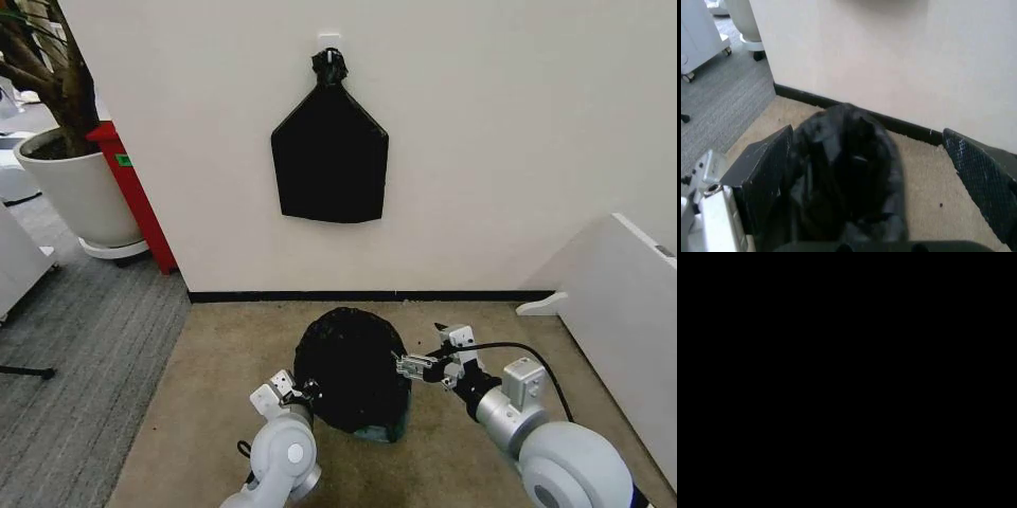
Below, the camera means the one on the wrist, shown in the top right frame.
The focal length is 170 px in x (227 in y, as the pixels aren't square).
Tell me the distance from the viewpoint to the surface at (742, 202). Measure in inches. approx. 2.7 in
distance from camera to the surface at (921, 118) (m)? approx. 0.638 m
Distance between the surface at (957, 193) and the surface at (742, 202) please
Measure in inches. approx. 25.2 in
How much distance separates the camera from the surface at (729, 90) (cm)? approx. 101.0 cm
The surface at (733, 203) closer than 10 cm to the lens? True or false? true
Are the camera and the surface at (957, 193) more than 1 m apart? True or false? false
